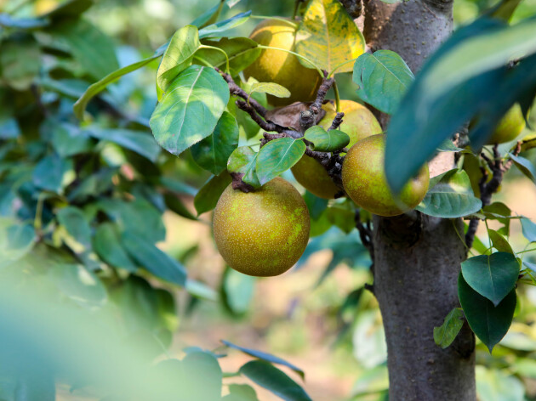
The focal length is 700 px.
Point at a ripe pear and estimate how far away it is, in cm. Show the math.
Pixel: (355, 131)
Edges: (306, 189), (362, 105)
Apparent size = sqrt((362 - 306)^2 + (189 - 105)^2) = 101 px
True size ≈ 7.7 cm
Depth = focal length * true size / apparent size = 700 * 7.7 / 101 = 53.4 cm
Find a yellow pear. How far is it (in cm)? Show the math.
Pixel: (261, 228)
Edges: (217, 247), (307, 208)
Apparent size = sqrt((307 - 217)^2 + (247 - 208)^2) = 98 px
True size ≈ 7.0 cm
Depth = focal length * true size / apparent size = 700 * 7.0 / 98 = 50.0 cm
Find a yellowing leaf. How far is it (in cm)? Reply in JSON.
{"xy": [328, 35], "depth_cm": 53.2}
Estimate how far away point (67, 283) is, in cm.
71.4
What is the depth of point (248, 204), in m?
0.49
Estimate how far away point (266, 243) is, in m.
0.49
